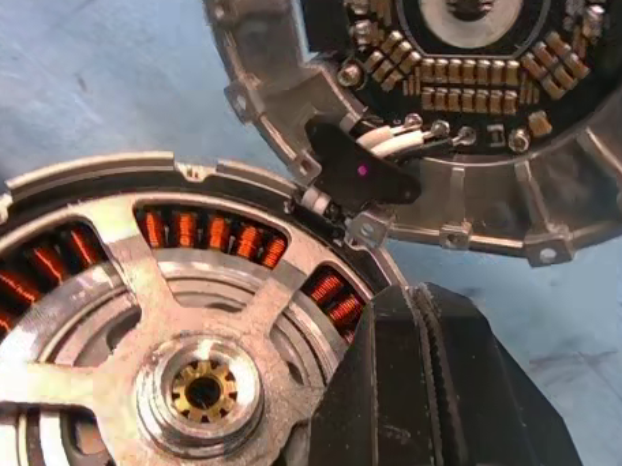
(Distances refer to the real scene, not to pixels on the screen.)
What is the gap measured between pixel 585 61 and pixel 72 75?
0.146 meters

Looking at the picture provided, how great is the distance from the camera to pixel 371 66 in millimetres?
90

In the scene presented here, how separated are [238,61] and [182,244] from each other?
3.6 cm

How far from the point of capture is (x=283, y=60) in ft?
0.306

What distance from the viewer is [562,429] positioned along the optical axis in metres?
0.062

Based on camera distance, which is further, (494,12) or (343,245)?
(343,245)

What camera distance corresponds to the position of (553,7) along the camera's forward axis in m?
0.077

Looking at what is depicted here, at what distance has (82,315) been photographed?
98 millimetres

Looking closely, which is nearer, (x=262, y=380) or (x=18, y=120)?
(x=262, y=380)

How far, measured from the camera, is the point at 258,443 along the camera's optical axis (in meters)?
0.090

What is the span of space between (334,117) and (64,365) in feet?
0.203

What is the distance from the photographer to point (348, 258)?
0.355 ft

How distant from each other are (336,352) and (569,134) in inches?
2.11

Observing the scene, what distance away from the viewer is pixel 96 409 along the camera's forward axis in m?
0.089

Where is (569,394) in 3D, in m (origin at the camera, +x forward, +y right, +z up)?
(0.128, 0.064, -0.040)

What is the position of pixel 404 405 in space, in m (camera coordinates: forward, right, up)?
(0.063, 0.011, -0.021)
